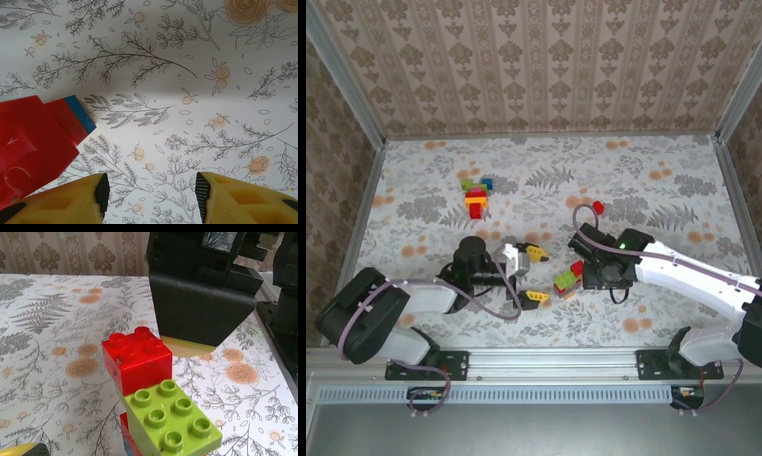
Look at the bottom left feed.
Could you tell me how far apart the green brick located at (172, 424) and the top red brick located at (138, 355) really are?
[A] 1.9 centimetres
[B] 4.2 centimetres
[B] 4.2 centimetres
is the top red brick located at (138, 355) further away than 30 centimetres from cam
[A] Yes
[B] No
[B] No
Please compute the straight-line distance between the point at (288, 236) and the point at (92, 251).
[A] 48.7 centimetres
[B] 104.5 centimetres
[A] 48.7 centimetres
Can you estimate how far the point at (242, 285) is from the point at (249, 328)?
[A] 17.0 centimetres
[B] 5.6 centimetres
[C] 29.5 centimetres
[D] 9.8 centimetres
[C] 29.5 centimetres
